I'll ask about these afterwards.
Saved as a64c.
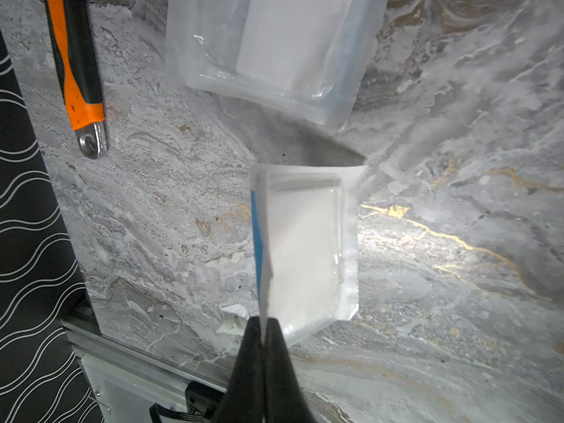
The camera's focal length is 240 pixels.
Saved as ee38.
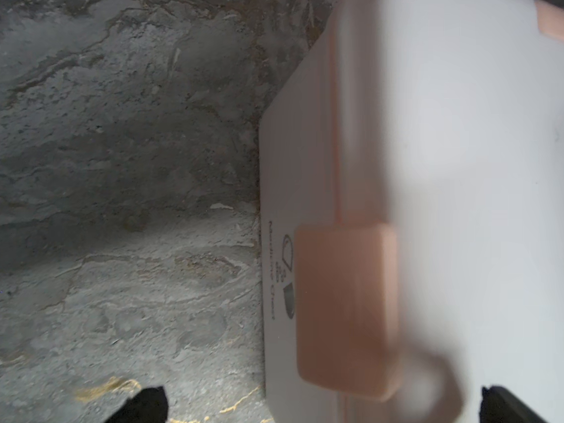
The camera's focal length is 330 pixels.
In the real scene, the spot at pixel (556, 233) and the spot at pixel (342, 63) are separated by 94 mm, point to point.
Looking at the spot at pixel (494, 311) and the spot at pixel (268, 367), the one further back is the spot at pixel (268, 367).
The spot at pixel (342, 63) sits 104 mm from the camera.
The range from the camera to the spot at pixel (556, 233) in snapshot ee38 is 107 mm.
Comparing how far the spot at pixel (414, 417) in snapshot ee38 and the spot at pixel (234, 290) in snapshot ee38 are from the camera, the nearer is the spot at pixel (414, 417) in snapshot ee38.
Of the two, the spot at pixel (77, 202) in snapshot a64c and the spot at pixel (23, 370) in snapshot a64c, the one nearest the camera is the spot at pixel (77, 202) in snapshot a64c.
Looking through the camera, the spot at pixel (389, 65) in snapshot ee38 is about 92 mm away.
